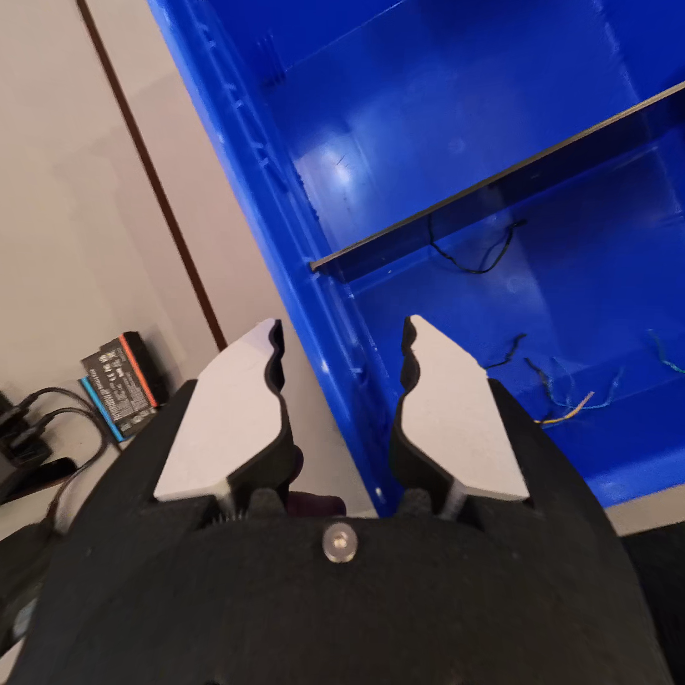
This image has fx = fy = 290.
Please compute the straight-line distance between the spot at pixel x=136, y=349 and the spot at pixel x=523, y=37.
A) 48.1 centimetres B) 30.6 centimetres C) 75.8 centimetres
Answer: B) 30.6 centimetres
Does the camera see the spot at pixel x=136, y=349 at a greater distance than the spot at pixel x=285, y=239?
A) No B) Yes
Answer: B) Yes
Quick sanity check: the spot at pixel x=238, y=289 more than 30 centimetres out from the camera?
A) No B) Yes
Answer: A) No
Can you estimate how far the spot at pixel x=285, y=239 is from the spot at pixel x=499, y=281?
A) 13.4 centimetres B) 4.0 centimetres C) 7.3 centimetres D) 24.3 centimetres
Answer: A) 13.4 centimetres
the depth at the spot at pixel x=523, y=37?
A) 6.9 centimetres B) 4.6 centimetres C) 16.1 centimetres D) 10.6 centimetres
Answer: C) 16.1 centimetres
What's the distance to the spot at pixel x=90, y=190 from the camera position?
A) 20.7 centimetres B) 4.7 centimetres C) 9.9 centimetres D) 2.3 centimetres
Answer: A) 20.7 centimetres
What's the depth to the spot at pixel x=173, y=486?
A) 6.1 centimetres B) 4.0 centimetres C) 9.3 centimetres
Answer: A) 6.1 centimetres
